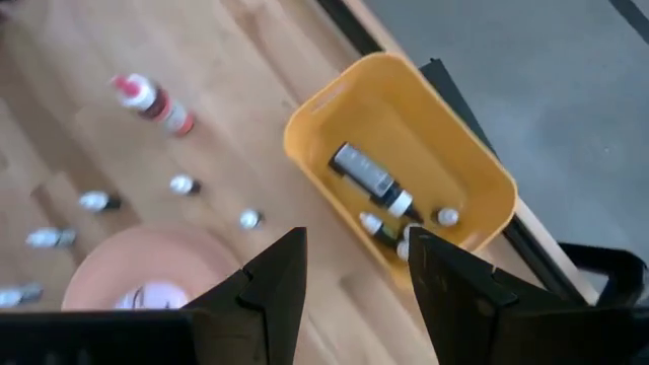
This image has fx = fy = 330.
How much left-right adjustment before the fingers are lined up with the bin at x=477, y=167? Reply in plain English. It's 5.4 in to the right.
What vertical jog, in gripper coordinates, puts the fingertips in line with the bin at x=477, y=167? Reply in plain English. Move the gripper 1.8 in down.
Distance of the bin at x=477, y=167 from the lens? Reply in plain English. 13.0 in, roughly.
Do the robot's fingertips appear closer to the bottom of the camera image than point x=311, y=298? No.
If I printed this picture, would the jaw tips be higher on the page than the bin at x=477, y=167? No.
